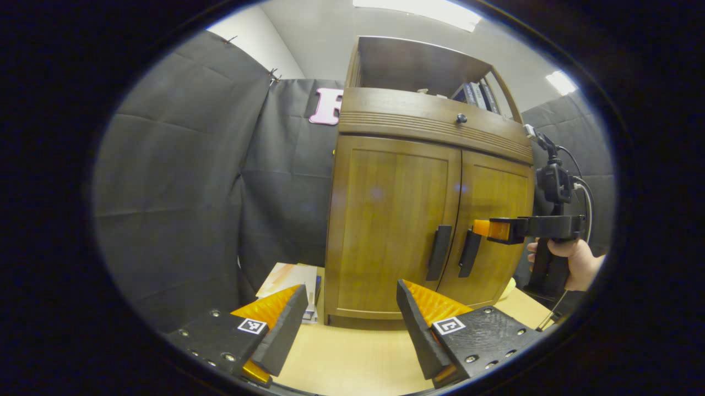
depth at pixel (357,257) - 36.0 centimeters
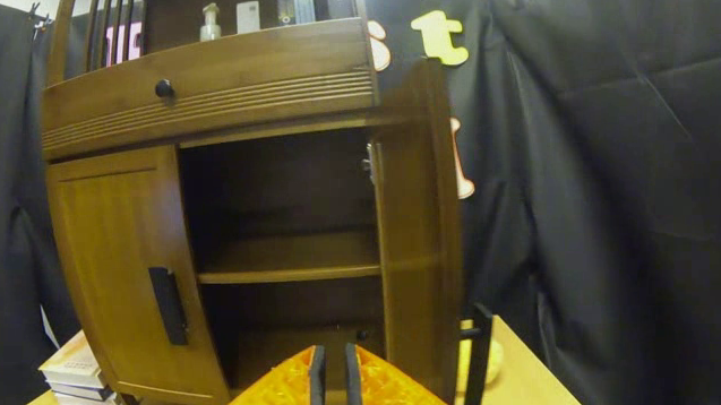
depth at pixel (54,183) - 43.9 centimeters
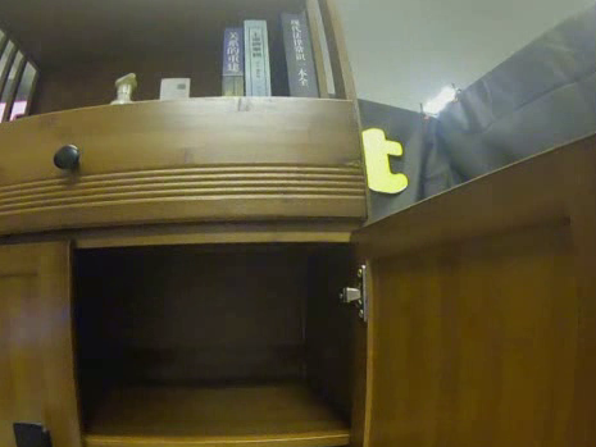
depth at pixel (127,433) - 34.1 centimeters
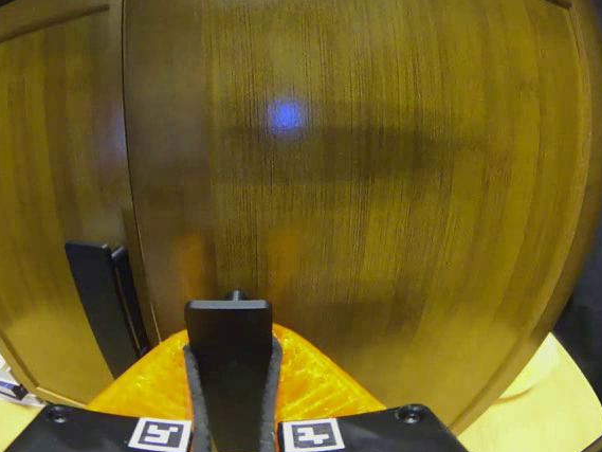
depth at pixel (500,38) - 12.0 centimeters
